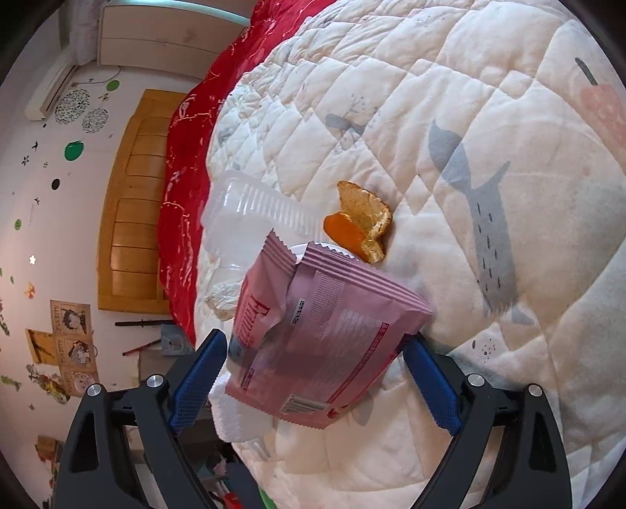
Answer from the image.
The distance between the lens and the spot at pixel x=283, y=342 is 10 cm.
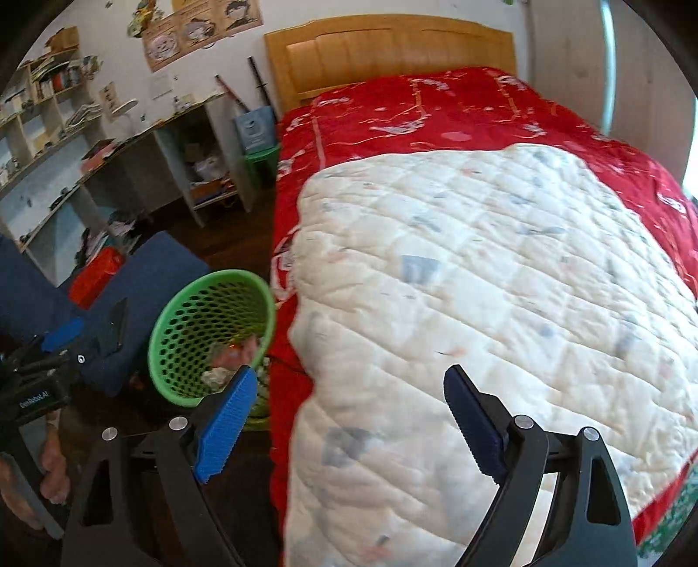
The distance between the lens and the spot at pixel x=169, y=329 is 45 cm.
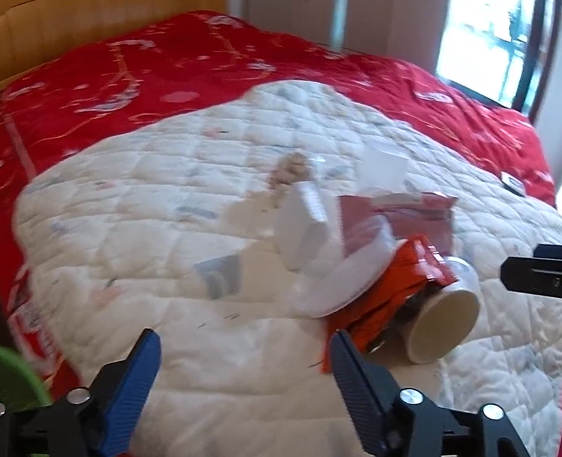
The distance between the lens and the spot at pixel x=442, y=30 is 136 cm.
